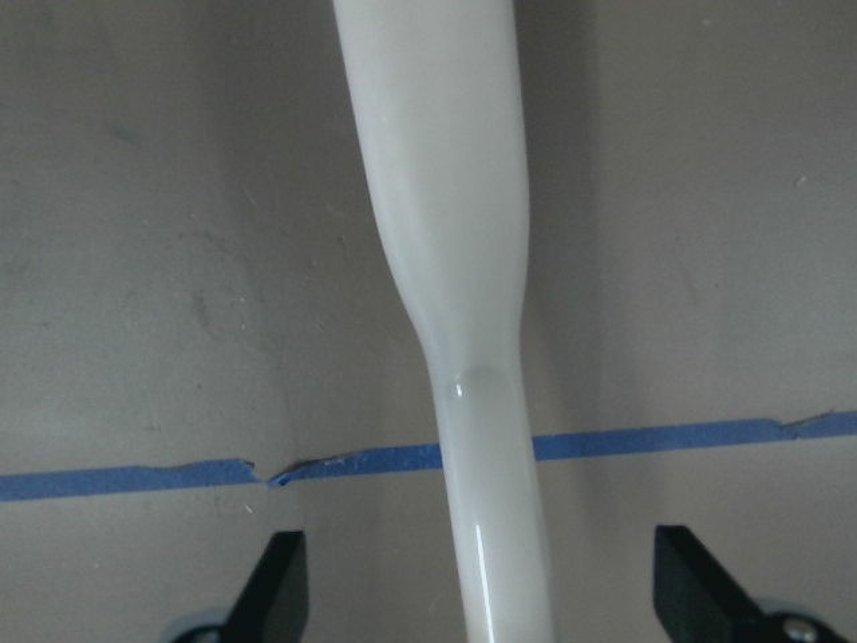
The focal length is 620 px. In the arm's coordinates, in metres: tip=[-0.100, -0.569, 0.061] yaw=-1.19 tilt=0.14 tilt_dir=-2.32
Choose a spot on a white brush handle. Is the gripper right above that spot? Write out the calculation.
White brush handle: pixel (430, 63)
Spot straight below the gripper: (478, 550)
Error right in the picture ≈ -0.010 m
Error up in the picture ≈ 0.118 m
Picture right, in the arm's axes = (cos(yaw), sin(yaw)) = (cos(-1.19), sin(-1.19)) = (0.372, -0.928)
Picture up, in the arm's axes = (-sin(yaw), cos(yaw)) = (0.928, 0.372)
Move = error right * picture right + error up * picture up = -0.010 * (0.372, -0.928) + 0.118 * (0.928, 0.372) = (0.106, 0.053) m
Goal = tip + move = (-0.100, -0.569) + (0.106, 0.053) = (0.006, -0.516) m
Distance to move = sqrt(0.106^2 + 0.053^2) = 0.119 m
Lined up (within 0.02 m)? 0.119 >= 0.02, so no
